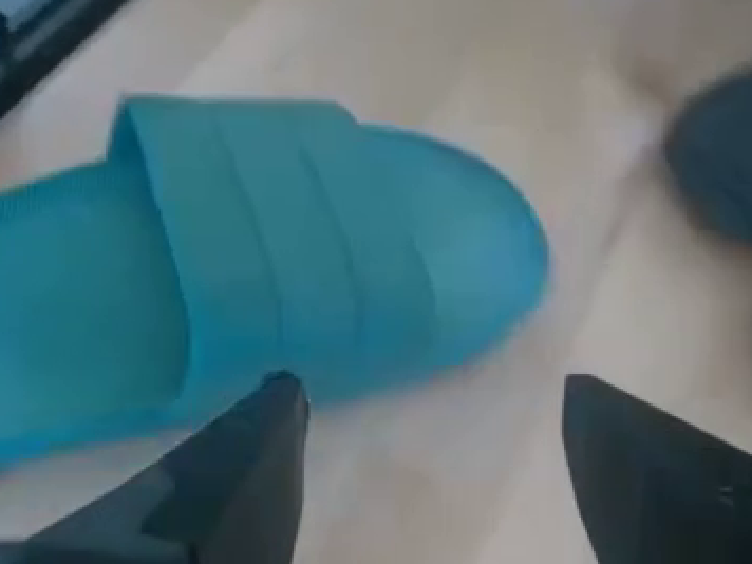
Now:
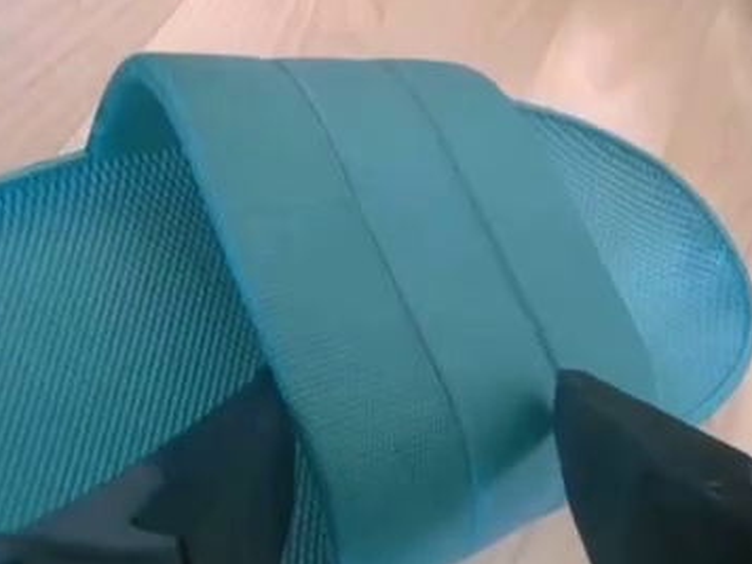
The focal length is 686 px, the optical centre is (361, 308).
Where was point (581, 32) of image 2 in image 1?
[472, 87]
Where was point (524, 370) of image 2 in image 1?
[344, 262]
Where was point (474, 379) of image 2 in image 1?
[309, 263]
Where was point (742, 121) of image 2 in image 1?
[599, 143]
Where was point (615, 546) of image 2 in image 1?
on the gripper
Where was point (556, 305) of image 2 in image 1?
[372, 229]
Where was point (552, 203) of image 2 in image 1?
[383, 176]
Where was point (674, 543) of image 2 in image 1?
on the gripper
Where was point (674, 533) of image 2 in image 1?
on the gripper
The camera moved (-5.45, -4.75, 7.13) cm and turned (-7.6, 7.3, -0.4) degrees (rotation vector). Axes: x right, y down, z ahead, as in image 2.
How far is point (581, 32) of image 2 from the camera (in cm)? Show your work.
Same point in image 1: (472, 87)
Lens distortion: small
Corrected for the turn = (472, 87) rotated by (7.6, -7.3, 0.4) degrees = (389, -14)
Shift in x = 389 - 581 = -192 px
Pixels from centre = 389 - 361 = 28 px
Depth = (focal length × move right - pixels from centre × move ahead) / shift = (686 × (-5.45) - 28 × 7.13) / (-192) = (-3738.7 - 199.64) / (-192) = -3938.34 / (-192) = 20.5 cm
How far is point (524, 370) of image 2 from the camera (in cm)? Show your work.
Same point in image 1: (344, 262)
Lens distortion: small
Corrected for the turn = (344, 262) rotated by (7.6, -7.3, 0.4) degrees = (255, 168)
Shift in x = 255 - 524 = -269 px
Pixels from centre = 255 - 361 = -106 px
Depth = (focal length × move right - pixels from centre × move ahead) / shift = (686 × (-5.45) - (-106) × 7.13) / (-269) = (-3738.7 - (-755.78)) / (-269) = -2982.92 / (-269) = 11.1 cm
